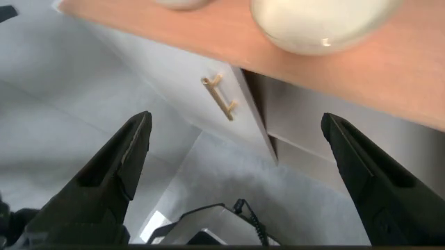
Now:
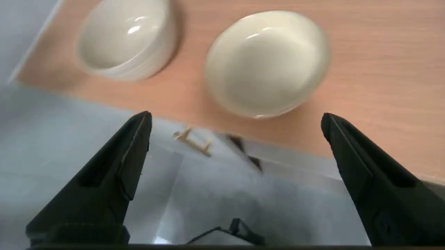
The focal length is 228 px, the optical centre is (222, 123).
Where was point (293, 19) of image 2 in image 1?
out of view
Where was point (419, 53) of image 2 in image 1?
out of view
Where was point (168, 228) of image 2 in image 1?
[172, 198]
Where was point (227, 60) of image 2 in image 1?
out of view
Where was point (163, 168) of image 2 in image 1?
[178, 138]
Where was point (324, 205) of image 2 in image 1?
[335, 207]
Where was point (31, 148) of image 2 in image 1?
[61, 80]
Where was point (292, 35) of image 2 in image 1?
out of view
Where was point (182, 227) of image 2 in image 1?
[185, 200]
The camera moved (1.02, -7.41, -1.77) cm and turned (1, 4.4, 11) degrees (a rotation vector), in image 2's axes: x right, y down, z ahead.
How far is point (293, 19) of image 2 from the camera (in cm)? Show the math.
In image 1: out of view, so can't triangulate
Estimated depth ≈ 27.3 cm
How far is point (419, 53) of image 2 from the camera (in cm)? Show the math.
In image 1: out of view, so can't triangulate
Estimated depth ≈ 24.3 cm
